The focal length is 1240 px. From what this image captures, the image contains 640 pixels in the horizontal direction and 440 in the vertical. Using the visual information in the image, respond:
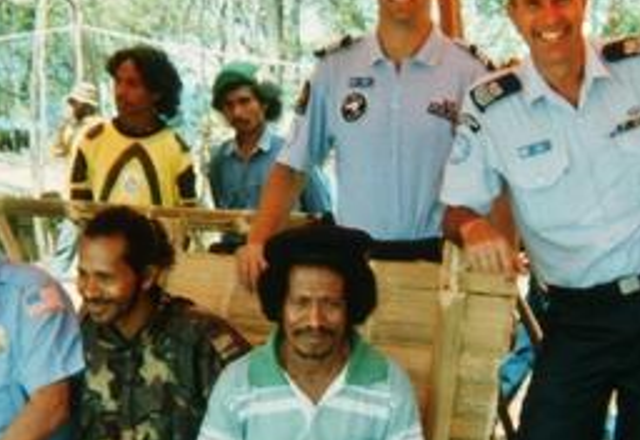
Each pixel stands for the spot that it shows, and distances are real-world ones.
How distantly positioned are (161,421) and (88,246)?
0.50 metres

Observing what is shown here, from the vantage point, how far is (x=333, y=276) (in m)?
2.95

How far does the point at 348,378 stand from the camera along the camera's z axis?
297 cm

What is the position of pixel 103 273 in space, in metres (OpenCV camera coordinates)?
(-0.55, 0.14, 3.23)

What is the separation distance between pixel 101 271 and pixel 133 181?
290 centimetres

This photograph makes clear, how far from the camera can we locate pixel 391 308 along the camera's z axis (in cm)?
354

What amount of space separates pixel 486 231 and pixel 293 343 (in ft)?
1.91

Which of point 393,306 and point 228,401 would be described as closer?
point 228,401

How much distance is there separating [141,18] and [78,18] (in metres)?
17.0

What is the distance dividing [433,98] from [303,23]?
2307 centimetres

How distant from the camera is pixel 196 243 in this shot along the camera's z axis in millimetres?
6410

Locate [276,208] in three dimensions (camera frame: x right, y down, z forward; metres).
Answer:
(-0.14, -0.04, 4.01)

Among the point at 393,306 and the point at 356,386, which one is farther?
the point at 393,306

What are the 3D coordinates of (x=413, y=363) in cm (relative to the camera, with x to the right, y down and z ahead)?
(26, 40, 343)

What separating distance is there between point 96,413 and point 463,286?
103cm

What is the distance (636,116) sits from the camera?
3.14 m

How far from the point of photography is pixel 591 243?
3127 mm

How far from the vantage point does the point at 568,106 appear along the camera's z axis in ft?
10.4

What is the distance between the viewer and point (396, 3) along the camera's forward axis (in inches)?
153

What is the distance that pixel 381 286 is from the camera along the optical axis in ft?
11.7
